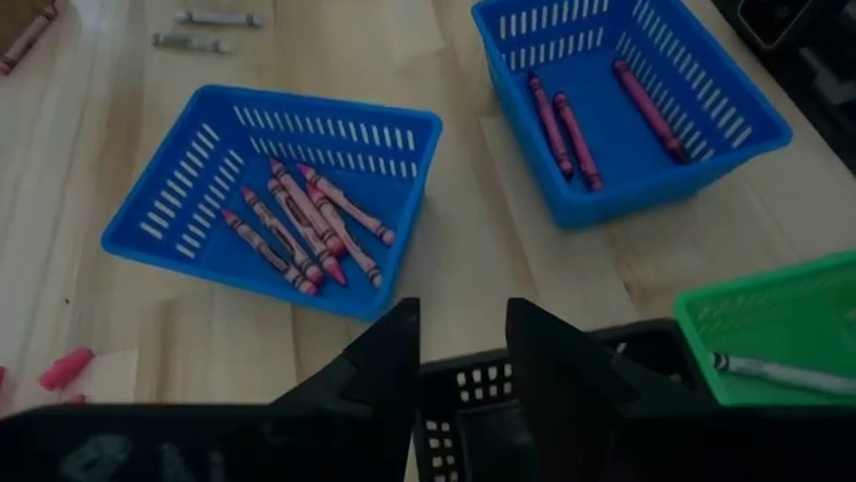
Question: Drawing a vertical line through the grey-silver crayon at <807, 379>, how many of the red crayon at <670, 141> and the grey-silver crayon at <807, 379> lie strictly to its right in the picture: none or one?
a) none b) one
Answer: a

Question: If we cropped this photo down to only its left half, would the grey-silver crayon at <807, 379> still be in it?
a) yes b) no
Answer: b

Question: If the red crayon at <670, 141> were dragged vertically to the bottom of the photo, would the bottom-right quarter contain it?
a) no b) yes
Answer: b

